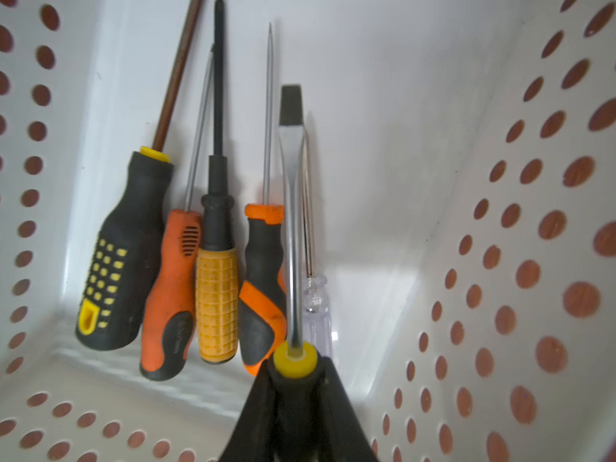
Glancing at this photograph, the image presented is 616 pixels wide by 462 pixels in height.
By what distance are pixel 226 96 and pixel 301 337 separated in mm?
109

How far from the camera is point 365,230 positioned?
13.4 centimetres

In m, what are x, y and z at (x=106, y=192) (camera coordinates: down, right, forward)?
(-0.019, -0.109, 0.135)

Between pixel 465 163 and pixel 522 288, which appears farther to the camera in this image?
pixel 465 163

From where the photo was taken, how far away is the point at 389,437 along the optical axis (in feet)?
0.443

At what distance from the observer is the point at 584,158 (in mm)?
75

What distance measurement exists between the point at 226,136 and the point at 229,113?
0.011 meters

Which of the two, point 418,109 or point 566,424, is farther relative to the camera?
point 418,109

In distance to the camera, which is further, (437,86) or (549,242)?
(437,86)

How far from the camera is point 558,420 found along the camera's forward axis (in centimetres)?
6.8

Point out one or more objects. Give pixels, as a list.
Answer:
- black-and-yellow flat-head screwdriver (293, 240)

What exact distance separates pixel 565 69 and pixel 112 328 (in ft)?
0.673

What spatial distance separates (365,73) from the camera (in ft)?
0.393

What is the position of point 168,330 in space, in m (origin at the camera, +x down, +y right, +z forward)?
(0.046, -0.070, 0.128)

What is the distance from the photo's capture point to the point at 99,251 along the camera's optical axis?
11.9 cm

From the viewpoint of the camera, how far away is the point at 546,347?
7.4 cm

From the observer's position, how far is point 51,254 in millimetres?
129

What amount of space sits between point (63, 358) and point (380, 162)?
0.211m
